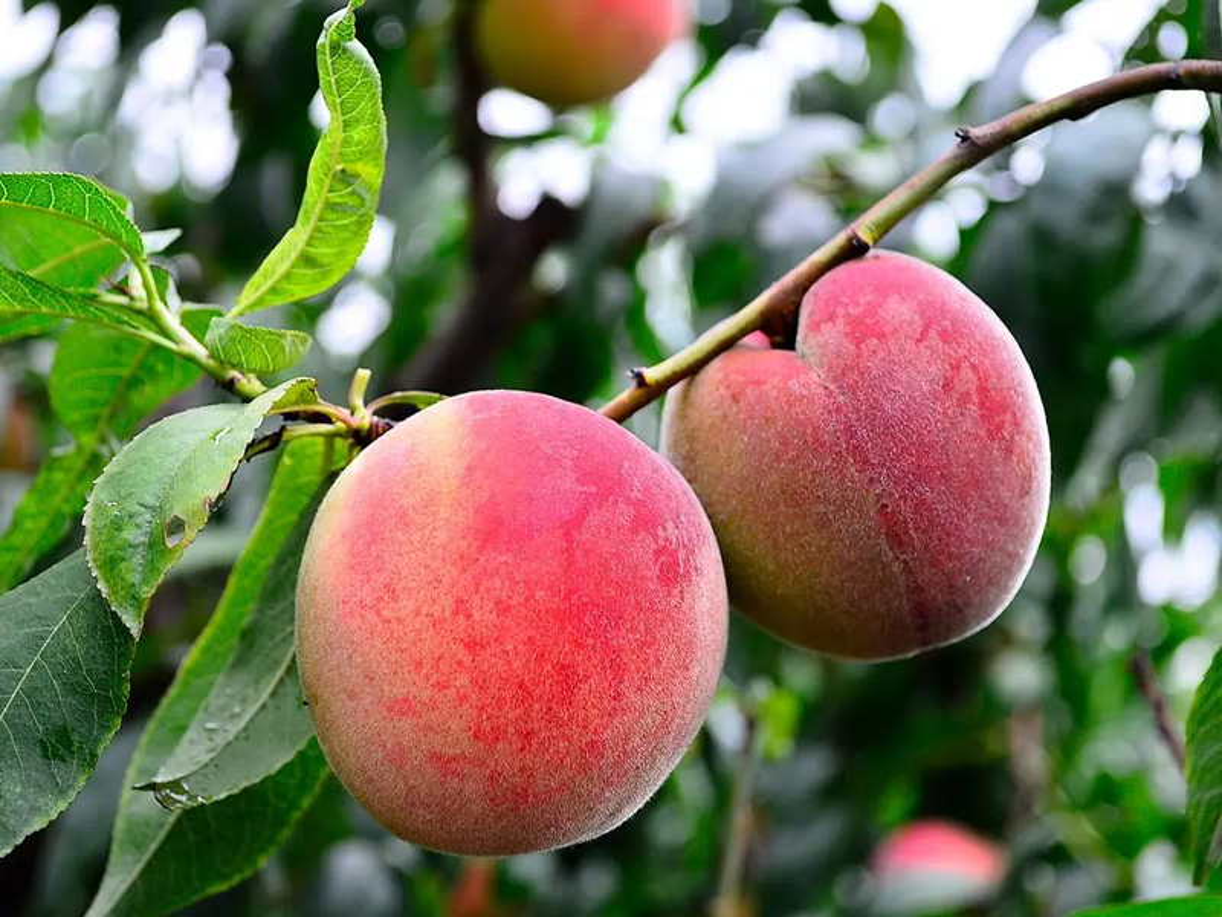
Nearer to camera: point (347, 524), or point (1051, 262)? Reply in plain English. Between point (347, 524) and point (1051, 262), the one that comes first in depth is point (347, 524).
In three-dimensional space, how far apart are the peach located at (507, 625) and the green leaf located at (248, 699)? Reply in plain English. The distance from the peach located at (507, 625) to the green leaf located at (248, 699) is 2.7 in.
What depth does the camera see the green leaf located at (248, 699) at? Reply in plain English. The camera is separated from the green leaf located at (248, 699) by 15.0 in.
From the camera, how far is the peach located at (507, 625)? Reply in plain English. The estimated depth of the peach located at (507, 625) from the camera is 13.2 in.
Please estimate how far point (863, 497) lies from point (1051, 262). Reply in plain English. Going straight from point (863, 497) to point (1051, 262) covers 7.0 in.
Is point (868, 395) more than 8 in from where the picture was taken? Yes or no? yes
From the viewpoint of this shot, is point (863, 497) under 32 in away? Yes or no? yes
